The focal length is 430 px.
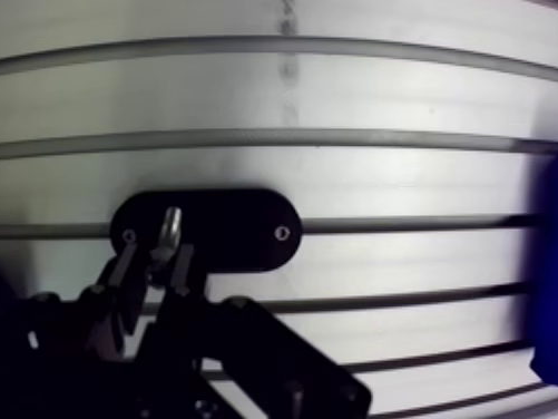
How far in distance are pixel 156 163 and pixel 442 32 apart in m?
0.179

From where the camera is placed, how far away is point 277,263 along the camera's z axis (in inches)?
9.00

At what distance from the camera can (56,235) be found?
231 mm

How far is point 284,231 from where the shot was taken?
226 mm

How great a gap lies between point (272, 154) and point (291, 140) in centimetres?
1.4

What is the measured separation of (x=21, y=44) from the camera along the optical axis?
0.194 metres

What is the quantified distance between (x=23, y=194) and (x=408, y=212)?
22.6 cm

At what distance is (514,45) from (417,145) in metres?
0.096

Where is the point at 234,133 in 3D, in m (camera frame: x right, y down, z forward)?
(-0.024, -0.041, 0.228)

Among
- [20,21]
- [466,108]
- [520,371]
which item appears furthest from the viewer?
[520,371]

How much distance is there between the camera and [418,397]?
0.283 meters

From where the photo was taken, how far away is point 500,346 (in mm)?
288

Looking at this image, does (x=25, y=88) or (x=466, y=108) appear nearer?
(x=25, y=88)

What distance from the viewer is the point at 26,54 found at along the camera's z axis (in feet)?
0.643

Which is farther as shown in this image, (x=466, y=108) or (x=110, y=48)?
(x=466, y=108)

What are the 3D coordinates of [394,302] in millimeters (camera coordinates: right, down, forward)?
(76, 59, 265)

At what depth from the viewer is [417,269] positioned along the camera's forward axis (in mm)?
255

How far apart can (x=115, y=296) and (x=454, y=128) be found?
203 mm

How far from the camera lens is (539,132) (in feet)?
0.790

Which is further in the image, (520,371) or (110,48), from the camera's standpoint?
(520,371)

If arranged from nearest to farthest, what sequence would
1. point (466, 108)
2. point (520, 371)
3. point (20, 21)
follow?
point (20, 21) → point (466, 108) → point (520, 371)

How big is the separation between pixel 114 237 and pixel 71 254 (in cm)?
3.6

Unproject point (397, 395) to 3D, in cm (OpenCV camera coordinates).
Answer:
(8.8, 13.3, 28.0)
